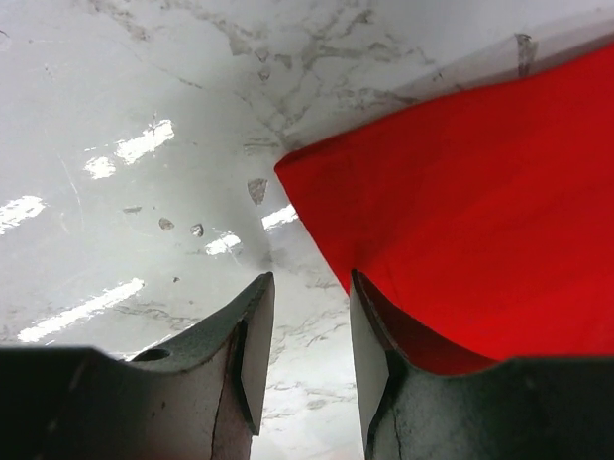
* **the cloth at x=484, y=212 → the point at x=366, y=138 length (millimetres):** 63
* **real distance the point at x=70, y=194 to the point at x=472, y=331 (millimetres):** 203
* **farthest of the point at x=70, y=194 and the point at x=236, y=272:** point at x=236, y=272
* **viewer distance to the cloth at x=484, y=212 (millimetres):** 152
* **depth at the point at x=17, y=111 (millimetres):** 102
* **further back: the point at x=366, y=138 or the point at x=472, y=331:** point at x=472, y=331
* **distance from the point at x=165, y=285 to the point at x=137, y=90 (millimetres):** 77
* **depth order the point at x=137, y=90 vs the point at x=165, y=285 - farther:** point at x=165, y=285
